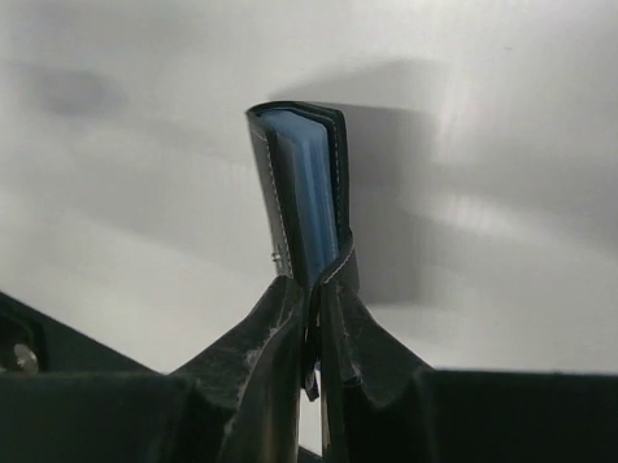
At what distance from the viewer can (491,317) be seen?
0.22 m

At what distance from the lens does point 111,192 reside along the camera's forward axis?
0.31 m

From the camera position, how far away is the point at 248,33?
22.3cm

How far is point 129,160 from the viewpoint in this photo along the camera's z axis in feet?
0.95

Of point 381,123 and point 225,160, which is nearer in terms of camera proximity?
point 381,123

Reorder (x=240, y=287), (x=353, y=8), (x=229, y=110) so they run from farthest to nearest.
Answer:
(x=240, y=287) → (x=229, y=110) → (x=353, y=8)

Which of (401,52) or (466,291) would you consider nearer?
(401,52)

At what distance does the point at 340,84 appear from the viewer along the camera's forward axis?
0.21 metres

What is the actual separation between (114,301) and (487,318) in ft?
0.82

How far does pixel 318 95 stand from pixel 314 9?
34mm

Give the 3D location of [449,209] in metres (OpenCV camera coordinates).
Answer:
(0.058, -0.009, 0.208)

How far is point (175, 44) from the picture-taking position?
244mm

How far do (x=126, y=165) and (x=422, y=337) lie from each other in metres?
0.19

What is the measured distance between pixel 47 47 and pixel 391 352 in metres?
0.29

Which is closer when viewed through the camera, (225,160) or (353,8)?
(353,8)

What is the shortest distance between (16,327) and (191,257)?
222 mm

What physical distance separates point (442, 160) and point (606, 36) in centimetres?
6.9

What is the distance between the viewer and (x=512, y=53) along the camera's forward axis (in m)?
0.17

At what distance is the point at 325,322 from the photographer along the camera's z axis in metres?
0.10

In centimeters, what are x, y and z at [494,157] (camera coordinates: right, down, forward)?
(7.0, -2.8, 19.1)

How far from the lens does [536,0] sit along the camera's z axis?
16.5cm

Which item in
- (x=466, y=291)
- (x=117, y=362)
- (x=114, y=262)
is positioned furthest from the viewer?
(x=117, y=362)

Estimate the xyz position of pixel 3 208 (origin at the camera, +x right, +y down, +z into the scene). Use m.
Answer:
(-0.224, -0.017, 0.377)
